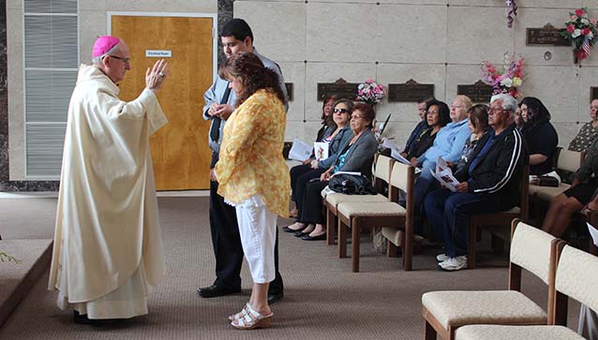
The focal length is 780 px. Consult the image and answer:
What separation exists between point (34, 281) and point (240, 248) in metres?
1.44

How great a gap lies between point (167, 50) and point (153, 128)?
212 inches

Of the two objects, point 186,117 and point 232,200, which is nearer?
point 232,200

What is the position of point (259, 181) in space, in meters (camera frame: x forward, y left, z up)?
(4.08, 0.21, -0.06)

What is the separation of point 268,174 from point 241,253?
0.88 metres

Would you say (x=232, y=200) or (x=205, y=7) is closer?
(x=232, y=200)

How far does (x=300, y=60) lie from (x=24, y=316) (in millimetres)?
5871

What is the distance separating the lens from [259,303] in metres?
4.25

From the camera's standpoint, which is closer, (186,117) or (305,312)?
(305,312)

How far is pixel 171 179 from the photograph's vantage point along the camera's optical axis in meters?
9.63

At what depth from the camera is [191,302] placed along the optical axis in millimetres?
4805

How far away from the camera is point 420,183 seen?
21.8ft

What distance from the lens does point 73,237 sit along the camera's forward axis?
4.14 meters

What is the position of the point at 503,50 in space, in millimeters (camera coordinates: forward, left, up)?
(9945, -2603, 1525)

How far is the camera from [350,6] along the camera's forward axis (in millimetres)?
9719

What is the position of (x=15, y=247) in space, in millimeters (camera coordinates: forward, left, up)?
(5660, 2051, -563)

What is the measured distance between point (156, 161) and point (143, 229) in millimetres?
5429

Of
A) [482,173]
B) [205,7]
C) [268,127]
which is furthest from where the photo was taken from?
[205,7]

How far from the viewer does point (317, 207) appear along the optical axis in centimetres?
707

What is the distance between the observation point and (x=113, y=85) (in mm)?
4262

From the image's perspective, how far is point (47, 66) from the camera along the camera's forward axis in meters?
9.39

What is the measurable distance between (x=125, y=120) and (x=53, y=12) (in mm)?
5834

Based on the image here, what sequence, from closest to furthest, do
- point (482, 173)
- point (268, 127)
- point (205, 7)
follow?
point (268, 127), point (482, 173), point (205, 7)
